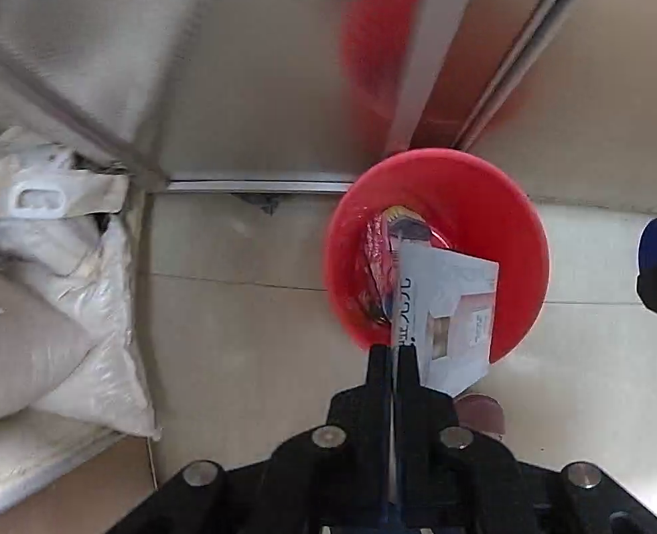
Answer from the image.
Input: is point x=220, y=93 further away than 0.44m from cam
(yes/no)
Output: no
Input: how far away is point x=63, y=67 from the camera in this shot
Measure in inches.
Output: 9.1
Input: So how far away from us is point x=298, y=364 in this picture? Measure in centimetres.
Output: 59.2
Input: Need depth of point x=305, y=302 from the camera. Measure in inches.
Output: 23.6
